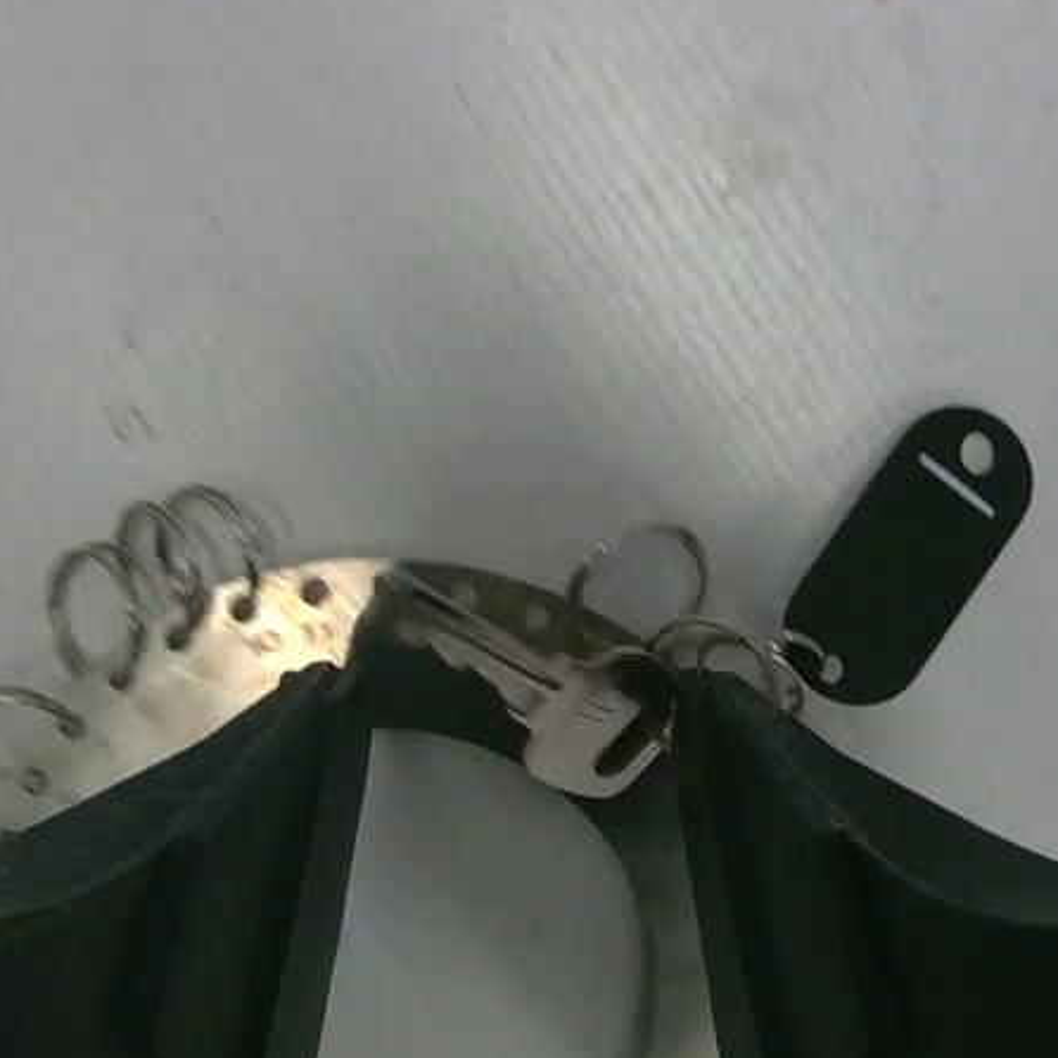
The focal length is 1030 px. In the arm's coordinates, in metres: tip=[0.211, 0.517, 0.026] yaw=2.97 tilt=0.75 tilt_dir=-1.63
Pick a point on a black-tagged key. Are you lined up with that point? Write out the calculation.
Black-tagged key: at (897, 570)
Where the gripper would land if lowered straight down: (519, 677)
Offset right in the picture ~ 0.055 m
Offset up in the picture ~ 0.016 m
Picture right, in the arm's axes = (cos(yaw), sin(yaw)) = (cos(2.97), sin(2.97)) = (-0.985, 0.171)
Picture up, in the arm's axes = (-sin(yaw), cos(yaw)) = (-0.171, -0.985)
Move = offset right * picture right + offset up * picture up = 0.055 * (-0.985, 0.171) + 0.016 * (-0.171, -0.985) = (-0.057, -0.006) m
Target = tip + move = (0.211, 0.517) + (-0.057, -0.006) = (0.154, 0.511) m
Distance to move = sqrt((-0.057)**2 + (-0.006)**2) = 0.057 m
Lined up (within 0.02 m)? 0.057 >= 0.02, so no
